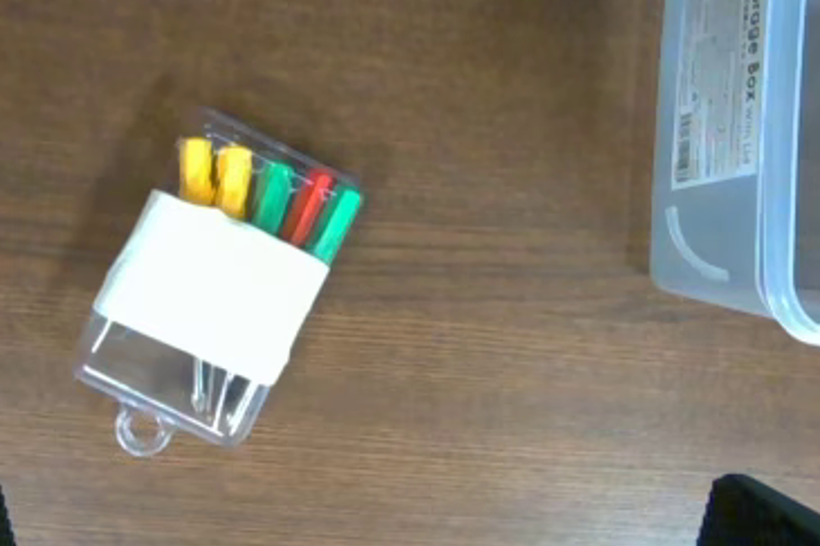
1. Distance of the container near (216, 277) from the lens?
Roughly 0.261 metres from the viewpoint.
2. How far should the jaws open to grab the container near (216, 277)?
It's about 0.069 metres across.
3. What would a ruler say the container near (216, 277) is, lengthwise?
Best guess, 0.135 metres.
